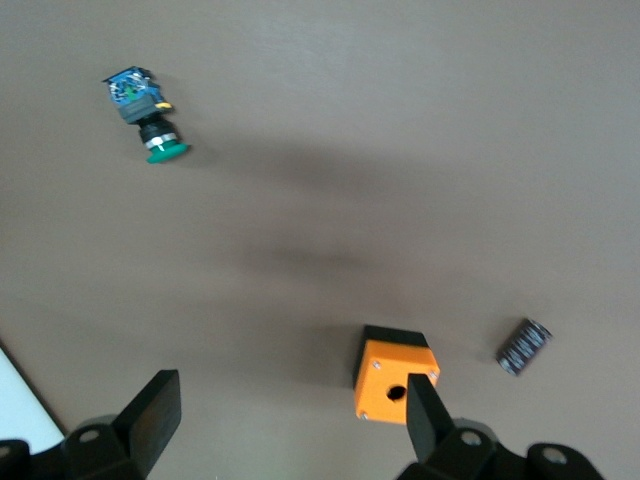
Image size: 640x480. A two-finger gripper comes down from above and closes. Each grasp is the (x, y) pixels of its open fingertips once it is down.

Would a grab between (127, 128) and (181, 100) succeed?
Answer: Yes

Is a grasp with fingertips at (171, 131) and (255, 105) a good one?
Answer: No

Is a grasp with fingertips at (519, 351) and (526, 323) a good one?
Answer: No

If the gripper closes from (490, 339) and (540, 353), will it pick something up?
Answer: Yes

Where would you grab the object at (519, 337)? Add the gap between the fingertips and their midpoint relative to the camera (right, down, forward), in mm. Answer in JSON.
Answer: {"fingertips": [[518, 311], [555, 339]], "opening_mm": 63, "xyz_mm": [244, 96, 437]}

